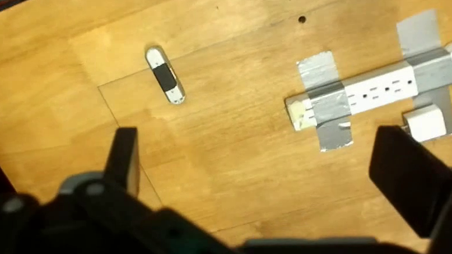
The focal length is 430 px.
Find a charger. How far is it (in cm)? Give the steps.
Position in the image: (427, 123)
Opposite edges: (420, 108), (431, 139)
Size in pixels = sqrt((431 - 420)^2 + (139 - 108)^2) = 33 px
Real size: about 4.8 cm
Depth = focal length * real size / size in pixels = 430 * 4.8 / 33 = 62.5 cm
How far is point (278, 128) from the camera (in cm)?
62.7
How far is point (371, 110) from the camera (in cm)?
59.8
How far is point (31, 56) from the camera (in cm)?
63.0
